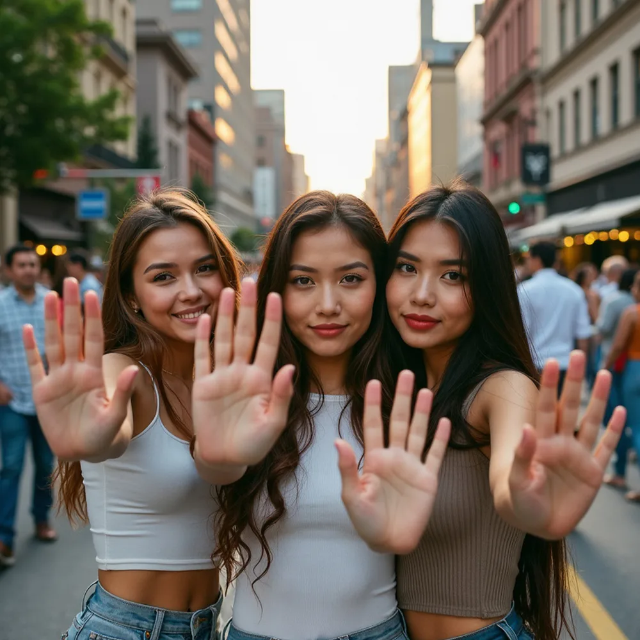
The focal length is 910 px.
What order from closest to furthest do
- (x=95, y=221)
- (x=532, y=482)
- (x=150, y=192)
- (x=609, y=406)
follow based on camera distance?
1. (x=532, y=482)
2. (x=150, y=192)
3. (x=609, y=406)
4. (x=95, y=221)

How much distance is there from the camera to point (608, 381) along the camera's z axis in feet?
6.80

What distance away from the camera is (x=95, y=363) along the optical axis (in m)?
2.36

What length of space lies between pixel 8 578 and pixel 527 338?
14.2 ft

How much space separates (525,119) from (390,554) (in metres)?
35.8

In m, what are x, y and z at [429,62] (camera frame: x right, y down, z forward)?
(9.29, -21.80, 76.62)

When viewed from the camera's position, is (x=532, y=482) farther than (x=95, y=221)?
No

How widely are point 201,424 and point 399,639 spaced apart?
3.04 feet

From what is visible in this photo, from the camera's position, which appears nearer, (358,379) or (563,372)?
(358,379)

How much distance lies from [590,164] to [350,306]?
2731 centimetres

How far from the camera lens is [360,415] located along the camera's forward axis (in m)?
2.80

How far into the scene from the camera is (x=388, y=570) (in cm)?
270

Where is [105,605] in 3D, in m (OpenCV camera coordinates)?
(-0.64, 0.86, 2.72)

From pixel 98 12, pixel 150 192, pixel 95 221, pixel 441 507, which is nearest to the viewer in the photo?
pixel 441 507

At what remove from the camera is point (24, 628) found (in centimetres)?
505

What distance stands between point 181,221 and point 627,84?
941 inches

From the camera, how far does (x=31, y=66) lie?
1989 centimetres

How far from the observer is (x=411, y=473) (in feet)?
7.23

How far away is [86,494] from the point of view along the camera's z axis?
2.94 metres

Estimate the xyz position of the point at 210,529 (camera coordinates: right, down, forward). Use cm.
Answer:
(-34, 66, 284)

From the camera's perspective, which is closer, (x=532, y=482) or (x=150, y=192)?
(x=532, y=482)

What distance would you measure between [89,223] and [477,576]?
31639 millimetres

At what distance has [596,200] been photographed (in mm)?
27406
